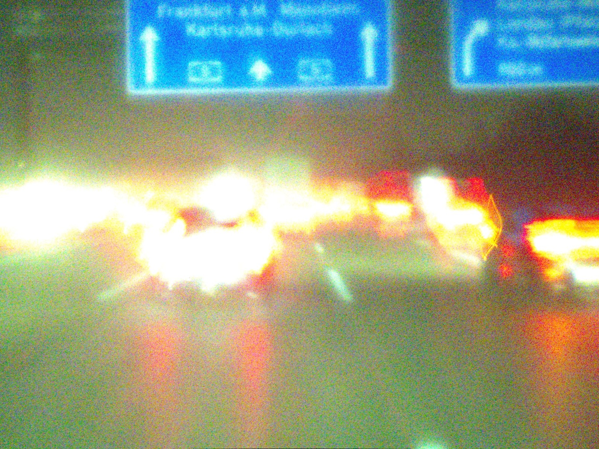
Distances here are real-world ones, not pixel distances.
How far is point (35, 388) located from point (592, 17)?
36441 millimetres

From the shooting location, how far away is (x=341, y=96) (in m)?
43.7

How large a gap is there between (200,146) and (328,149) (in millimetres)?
4389

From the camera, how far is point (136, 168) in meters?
43.9

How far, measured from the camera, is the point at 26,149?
4401 cm

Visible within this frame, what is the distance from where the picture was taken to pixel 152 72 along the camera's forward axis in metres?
43.7

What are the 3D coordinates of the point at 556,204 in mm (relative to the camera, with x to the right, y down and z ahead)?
(8821, -681, 44086)

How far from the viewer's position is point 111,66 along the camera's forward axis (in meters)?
43.6

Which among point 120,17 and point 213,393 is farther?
point 120,17

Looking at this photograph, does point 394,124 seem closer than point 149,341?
No

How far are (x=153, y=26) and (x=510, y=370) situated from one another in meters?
33.9

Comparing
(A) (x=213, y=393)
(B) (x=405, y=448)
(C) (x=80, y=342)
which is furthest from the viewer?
(C) (x=80, y=342)

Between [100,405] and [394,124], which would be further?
[394,124]

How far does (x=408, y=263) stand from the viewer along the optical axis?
44.2 metres

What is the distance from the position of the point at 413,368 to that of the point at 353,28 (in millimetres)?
32991

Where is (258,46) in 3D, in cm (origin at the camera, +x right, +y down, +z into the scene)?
(-140, -604, 4370)

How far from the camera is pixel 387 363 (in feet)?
39.8

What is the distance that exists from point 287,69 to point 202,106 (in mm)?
3167

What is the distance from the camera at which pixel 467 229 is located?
44.1 m

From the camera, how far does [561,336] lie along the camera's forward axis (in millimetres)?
14564

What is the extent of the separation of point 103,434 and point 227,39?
36.3 meters

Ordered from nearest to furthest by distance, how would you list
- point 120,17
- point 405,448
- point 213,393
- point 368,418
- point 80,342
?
1. point 405,448
2. point 368,418
3. point 213,393
4. point 80,342
5. point 120,17

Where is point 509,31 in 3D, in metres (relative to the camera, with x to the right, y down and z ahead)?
(7.14, -6.53, 43.66)
